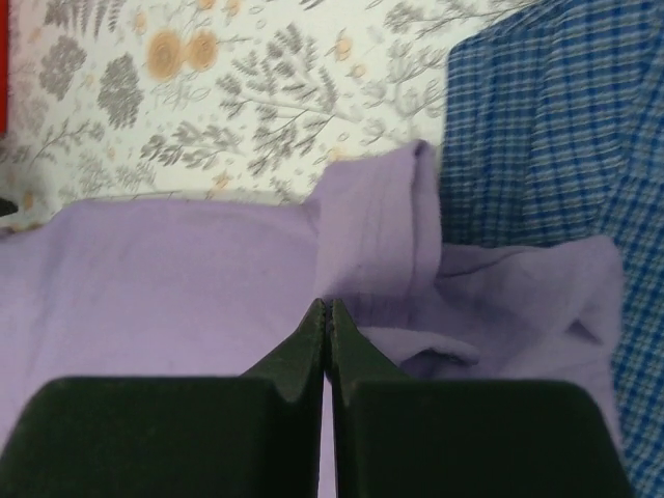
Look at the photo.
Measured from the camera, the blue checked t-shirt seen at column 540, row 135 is 0.20 metres away.
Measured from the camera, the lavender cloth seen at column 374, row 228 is 0.18 metres away.
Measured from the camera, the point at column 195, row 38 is 0.31 metres away.
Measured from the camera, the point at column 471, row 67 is 0.22 metres away.
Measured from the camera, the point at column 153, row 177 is 0.34 metres away.
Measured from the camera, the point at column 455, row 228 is 0.23 metres away.
